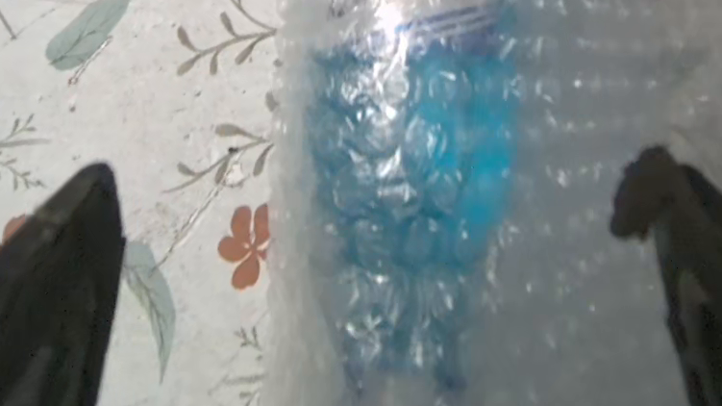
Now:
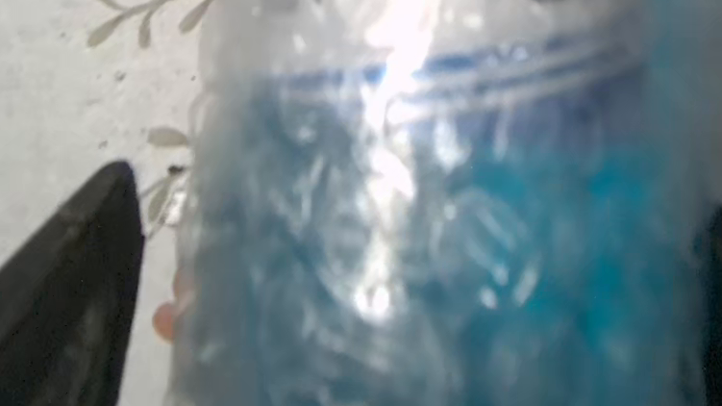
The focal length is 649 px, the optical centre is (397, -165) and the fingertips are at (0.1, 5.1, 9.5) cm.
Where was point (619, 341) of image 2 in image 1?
[506, 130]
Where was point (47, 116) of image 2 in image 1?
[150, 121]
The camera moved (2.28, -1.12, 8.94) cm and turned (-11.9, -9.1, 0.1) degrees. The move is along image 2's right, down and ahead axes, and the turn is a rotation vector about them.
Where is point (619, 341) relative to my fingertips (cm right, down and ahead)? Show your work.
Match in image 1: (506, 130)
Lens distortion: small
Corrected for the turn = (506, 130) rotated by (11.9, 9.1, -0.1) degrees = (605, -13)
Shift in y = -13 − 341 = -354 px
Pixels from centre = -13 − (-165) = 152 px
Depth = (focal length × move down − pixels from centre × move ahead) ÷ shift = (649 × (-1.12) − 152 × 8.94) ÷ (-354) = (-726.88 − 1358.88) ÷ (-354) = -2085.76 ÷ (-354) = 5.9 cm
Right of the camera ≈ 2.0 cm
Down from the camera ≈ 4.3 cm
From the fingertips = (right, down, depth) − fingertips = (2.0, 4.3, 5.9) − (0.1, 5.1, 9.5) = (1.9, -0.8, -3.6) cm
Between the fingers? no
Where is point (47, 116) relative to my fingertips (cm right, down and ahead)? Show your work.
Match in image 1: (150, 121)
Lens distortion: small
Corrected for the turn = (150, 121) rotated by (11.9, 9.1, -0.1) degrees = (274, -37)
Shift in x = 274 − 47 = 227 px
Pixels from centre = 274 − 397 = -123 px
Depth = (focal length × move right − pixels from centre × move ahead) ÷ shift = (649 × 2.28 − (-123) × 8.94) ÷ 227 = (1479.72 − (-1099.62)) ÷ 227 = 2579.34 ÷ 227 = 11.4 cm
Right of the camera ≈ -6.1 cm
Down from the camera ≈ 4.6 cm
From the fingertips = (right, down, depth) − fingertips = (-6.1, 4.6, 11.4) − (0.1, 5.1, 9.5) = (-6.2, -0.5, 1.9) cm
Between the fingers? no
